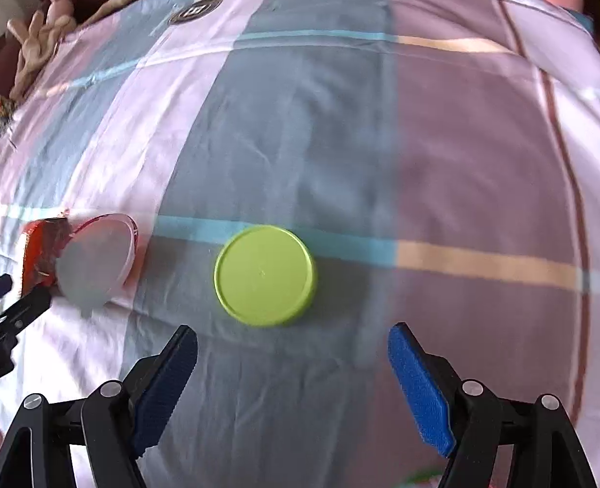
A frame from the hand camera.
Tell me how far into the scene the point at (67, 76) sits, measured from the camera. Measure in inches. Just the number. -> 12
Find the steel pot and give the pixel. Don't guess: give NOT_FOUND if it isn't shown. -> NOT_FOUND
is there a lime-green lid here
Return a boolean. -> true
